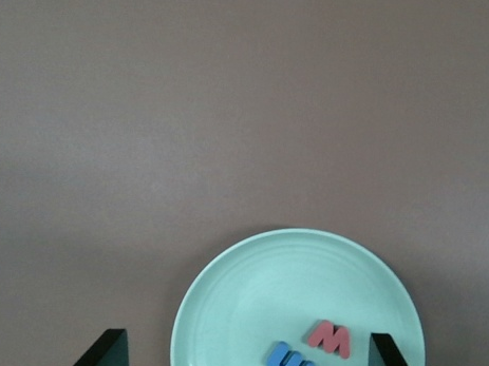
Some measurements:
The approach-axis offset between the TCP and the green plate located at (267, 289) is 178 mm.
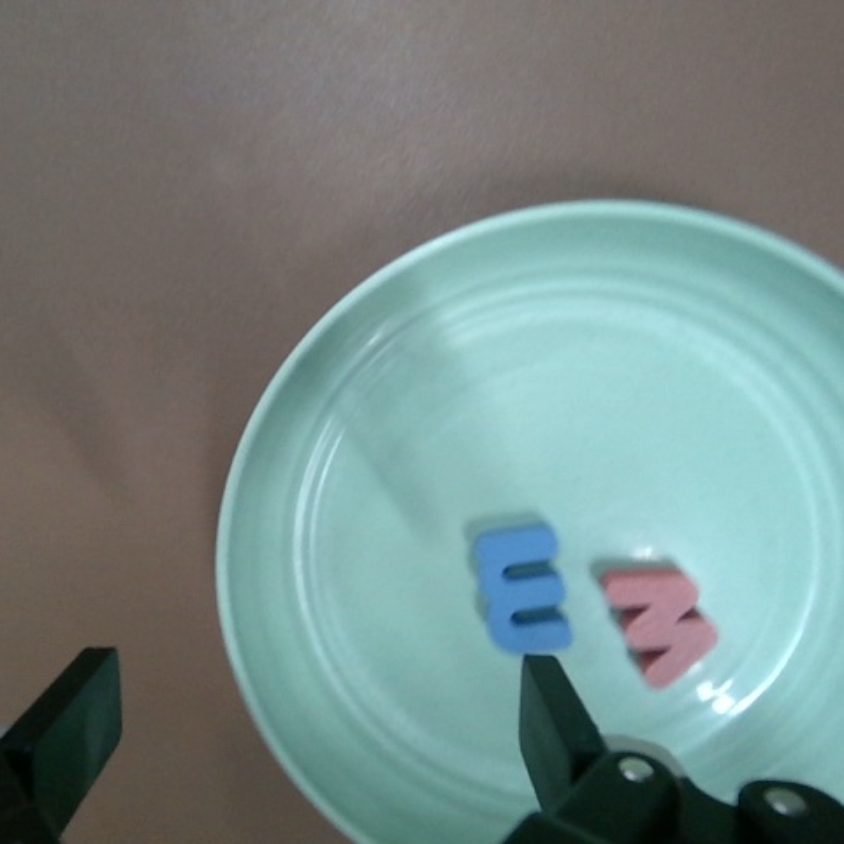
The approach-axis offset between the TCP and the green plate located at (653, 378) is 33 mm.
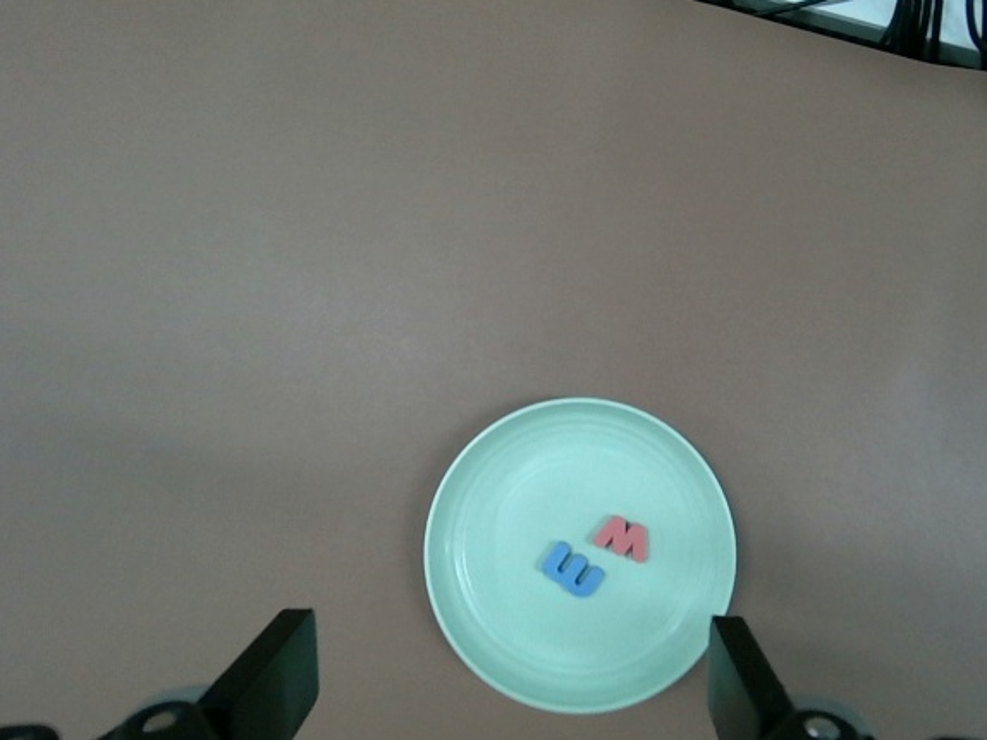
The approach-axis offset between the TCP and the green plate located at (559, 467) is 286 mm.
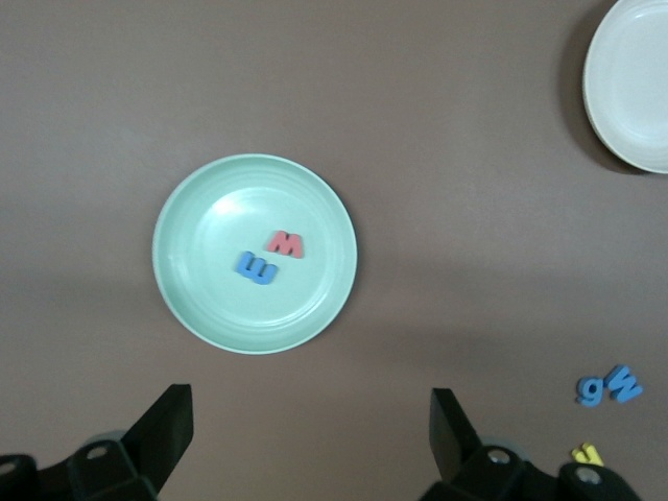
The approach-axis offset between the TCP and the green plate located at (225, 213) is 259 mm.
